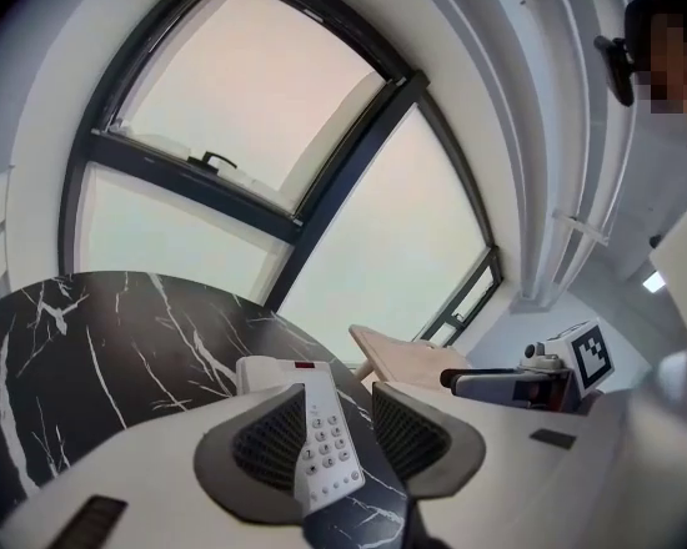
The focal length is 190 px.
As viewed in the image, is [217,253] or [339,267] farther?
[339,267]

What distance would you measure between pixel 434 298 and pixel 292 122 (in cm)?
162.8

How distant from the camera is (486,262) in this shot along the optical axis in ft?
5.347

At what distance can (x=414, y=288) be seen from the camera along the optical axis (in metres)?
1.394

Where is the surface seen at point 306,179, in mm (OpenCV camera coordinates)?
(-147, -388, 721)

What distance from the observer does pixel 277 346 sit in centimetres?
38.6

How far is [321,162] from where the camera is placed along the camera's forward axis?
0.712 metres

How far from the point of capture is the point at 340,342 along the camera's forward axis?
1321 millimetres

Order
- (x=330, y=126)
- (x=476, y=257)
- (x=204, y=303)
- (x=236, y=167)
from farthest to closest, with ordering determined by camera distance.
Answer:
(x=476, y=257) > (x=330, y=126) > (x=236, y=167) > (x=204, y=303)

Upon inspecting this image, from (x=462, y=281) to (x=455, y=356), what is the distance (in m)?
0.827

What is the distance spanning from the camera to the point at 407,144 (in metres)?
0.822

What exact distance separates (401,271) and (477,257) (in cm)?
103.2

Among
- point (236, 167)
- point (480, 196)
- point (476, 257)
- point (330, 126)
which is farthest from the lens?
point (476, 257)

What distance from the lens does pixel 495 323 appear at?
6.610 feet

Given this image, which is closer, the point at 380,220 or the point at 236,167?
the point at 236,167

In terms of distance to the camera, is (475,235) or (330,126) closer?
(330,126)

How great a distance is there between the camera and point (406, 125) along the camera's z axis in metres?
0.768

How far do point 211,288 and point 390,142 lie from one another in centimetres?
92.8

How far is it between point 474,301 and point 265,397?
103.96 inches

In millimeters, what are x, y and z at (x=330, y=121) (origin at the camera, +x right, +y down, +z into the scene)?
(-51, -604, 641)

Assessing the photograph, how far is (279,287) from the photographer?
77.7 cm

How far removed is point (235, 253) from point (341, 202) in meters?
0.477

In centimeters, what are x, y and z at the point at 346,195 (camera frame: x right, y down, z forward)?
(1.2, -31.2, 71.8)
